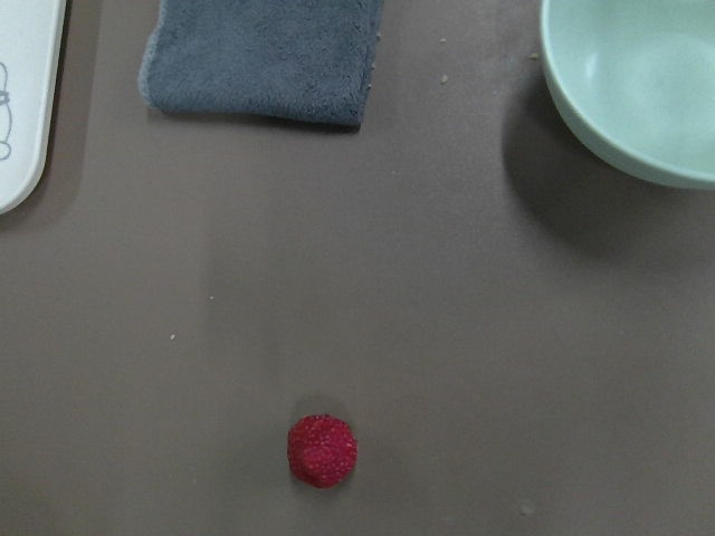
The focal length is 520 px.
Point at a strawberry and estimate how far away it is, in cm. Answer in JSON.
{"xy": [322, 450], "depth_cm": 21.9}
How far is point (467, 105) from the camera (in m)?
0.27
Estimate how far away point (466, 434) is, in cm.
24.1
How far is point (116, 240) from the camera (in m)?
0.28
